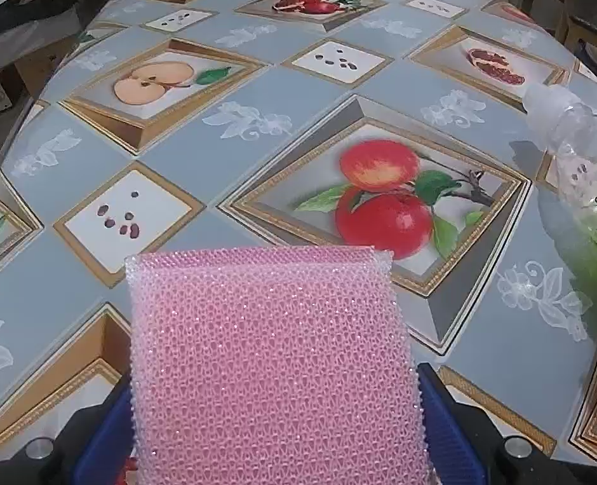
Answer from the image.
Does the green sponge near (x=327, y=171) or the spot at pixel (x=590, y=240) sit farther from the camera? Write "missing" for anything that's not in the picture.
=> missing
